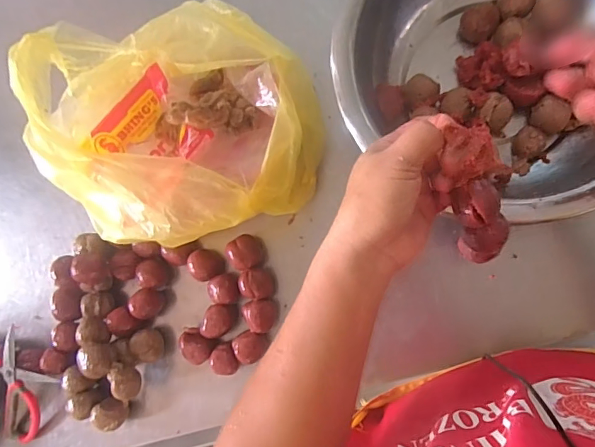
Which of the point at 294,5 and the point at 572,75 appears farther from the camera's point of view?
the point at 294,5

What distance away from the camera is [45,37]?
1.339 ft

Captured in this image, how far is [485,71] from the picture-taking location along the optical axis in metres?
0.43

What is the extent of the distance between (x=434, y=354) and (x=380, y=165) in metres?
0.28

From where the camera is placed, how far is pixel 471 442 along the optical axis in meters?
0.26

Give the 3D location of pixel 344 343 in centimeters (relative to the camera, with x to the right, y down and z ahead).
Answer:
(3.3, 8.2, 29.9)

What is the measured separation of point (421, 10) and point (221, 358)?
1.372 feet

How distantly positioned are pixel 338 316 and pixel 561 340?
27.1cm

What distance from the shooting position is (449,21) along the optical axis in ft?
1.55

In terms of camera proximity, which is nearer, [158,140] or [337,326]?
[337,326]

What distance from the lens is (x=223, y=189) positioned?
38.8 cm

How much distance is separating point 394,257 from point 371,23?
0.757 feet

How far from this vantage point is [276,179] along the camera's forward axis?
1.322ft

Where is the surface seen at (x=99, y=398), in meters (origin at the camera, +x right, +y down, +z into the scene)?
(-0.218, 0.195, 0.493)

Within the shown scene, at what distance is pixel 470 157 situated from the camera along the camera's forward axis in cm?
28.7

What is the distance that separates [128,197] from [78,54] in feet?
0.53

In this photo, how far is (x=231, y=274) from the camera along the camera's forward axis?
48.0 centimetres

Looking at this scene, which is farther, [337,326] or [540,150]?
[540,150]

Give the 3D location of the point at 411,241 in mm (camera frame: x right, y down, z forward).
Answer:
(83, 14, 315)

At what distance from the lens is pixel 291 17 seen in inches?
20.07

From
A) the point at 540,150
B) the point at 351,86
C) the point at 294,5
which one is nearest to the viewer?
the point at 351,86

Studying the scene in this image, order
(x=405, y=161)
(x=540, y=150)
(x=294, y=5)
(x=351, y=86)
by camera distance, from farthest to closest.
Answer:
(x=294, y=5)
(x=540, y=150)
(x=351, y=86)
(x=405, y=161)

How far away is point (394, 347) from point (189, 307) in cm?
23.6
